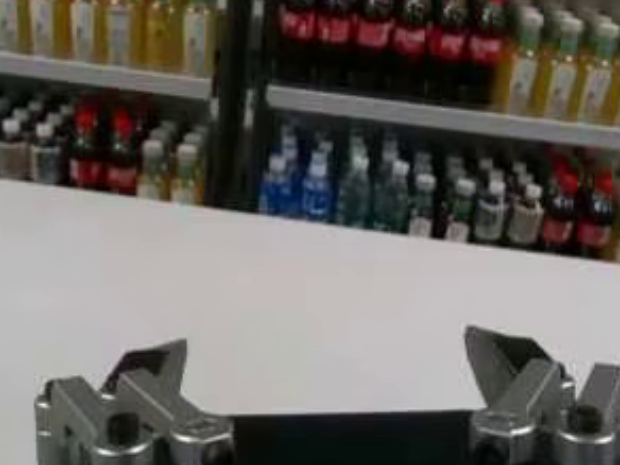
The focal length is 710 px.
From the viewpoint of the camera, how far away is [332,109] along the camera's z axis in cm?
134.6

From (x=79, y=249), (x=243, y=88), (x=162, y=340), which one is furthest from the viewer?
(x=243, y=88)

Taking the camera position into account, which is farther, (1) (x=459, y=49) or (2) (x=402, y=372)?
(1) (x=459, y=49)

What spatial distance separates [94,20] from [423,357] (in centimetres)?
107.9

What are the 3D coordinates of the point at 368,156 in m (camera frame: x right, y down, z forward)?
(0.127, -0.168, 1.533)

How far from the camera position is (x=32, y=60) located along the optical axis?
1335 millimetres

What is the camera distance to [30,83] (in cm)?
161.3

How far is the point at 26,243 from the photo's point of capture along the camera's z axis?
576mm

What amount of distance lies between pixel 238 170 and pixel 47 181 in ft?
1.328

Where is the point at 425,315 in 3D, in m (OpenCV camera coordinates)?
(0.091, 0.065, 0.557)

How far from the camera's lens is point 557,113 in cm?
135.7

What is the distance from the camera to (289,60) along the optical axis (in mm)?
1345

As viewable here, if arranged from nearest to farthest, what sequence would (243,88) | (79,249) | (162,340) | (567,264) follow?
(162,340) → (79,249) → (567,264) → (243,88)

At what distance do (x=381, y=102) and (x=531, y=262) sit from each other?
0.735 m

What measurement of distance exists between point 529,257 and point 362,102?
2.398ft

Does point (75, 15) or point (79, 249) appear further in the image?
point (75, 15)

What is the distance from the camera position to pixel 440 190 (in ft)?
4.828

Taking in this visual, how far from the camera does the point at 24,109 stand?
58.74 inches

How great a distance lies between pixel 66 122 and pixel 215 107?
39.8cm

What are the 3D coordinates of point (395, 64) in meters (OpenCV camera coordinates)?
(0.166, -0.325, 1.347)

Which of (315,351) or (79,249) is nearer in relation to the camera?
(315,351)

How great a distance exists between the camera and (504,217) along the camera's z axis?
144.3cm

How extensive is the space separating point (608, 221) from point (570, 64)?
330 millimetres
